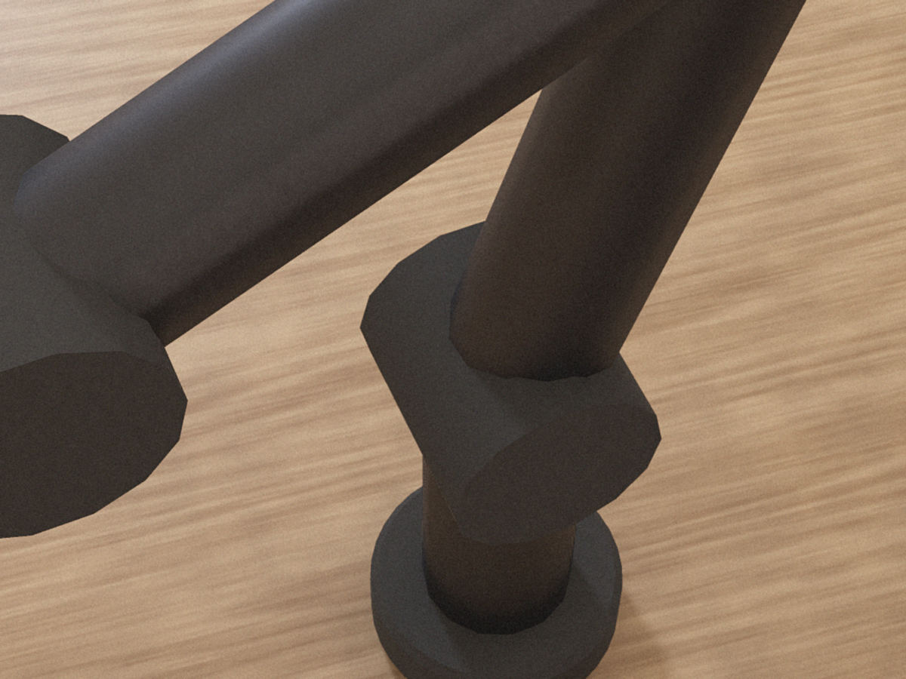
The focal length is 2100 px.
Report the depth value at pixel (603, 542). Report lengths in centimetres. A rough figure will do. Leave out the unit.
103
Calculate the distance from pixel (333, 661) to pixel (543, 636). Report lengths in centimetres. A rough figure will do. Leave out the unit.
11
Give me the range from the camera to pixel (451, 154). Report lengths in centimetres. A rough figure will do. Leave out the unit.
122
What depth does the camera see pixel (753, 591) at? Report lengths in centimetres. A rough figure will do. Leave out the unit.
106
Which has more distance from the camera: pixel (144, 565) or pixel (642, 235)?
pixel (144, 565)
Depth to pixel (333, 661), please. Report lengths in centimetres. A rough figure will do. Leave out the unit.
103
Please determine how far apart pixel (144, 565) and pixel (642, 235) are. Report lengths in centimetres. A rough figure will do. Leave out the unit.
39
